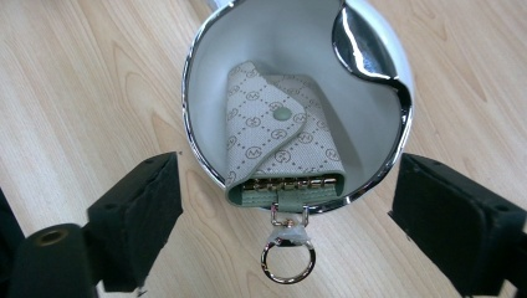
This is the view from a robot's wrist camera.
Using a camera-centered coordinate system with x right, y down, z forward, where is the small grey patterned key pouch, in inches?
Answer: [0.5, 0.4, 5.4]
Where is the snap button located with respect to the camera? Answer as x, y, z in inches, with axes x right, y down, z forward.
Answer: [0.4, -0.8, 6.1]
